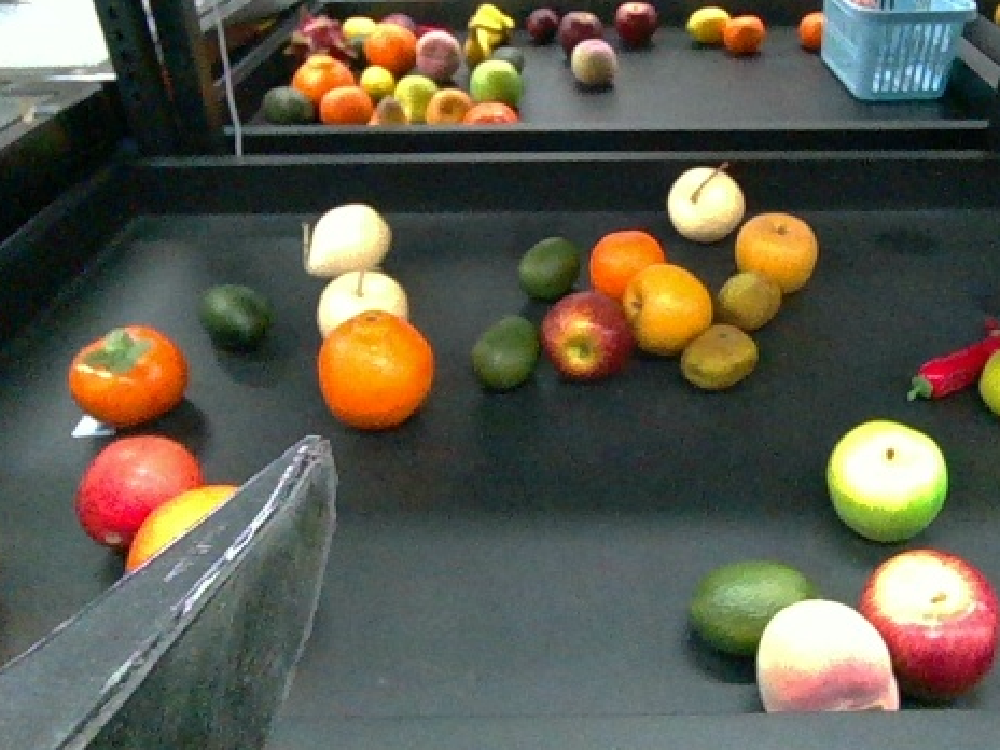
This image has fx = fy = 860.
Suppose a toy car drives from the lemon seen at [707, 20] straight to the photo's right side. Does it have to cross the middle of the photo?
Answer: no
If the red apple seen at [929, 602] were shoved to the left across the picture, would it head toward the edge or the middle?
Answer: the middle
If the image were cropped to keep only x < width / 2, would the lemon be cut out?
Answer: yes
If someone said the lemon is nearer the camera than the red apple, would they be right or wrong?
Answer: wrong
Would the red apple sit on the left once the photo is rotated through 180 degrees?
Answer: yes
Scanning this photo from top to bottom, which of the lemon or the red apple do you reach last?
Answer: the red apple
